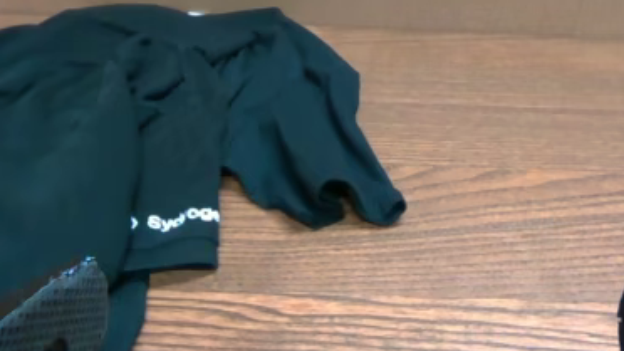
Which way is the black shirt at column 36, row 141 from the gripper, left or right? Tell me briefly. Left, judging by the image.
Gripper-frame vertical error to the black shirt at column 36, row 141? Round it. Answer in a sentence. You'd move 12 centimeters down.
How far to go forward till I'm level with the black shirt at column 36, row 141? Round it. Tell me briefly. Still 25 centimeters.
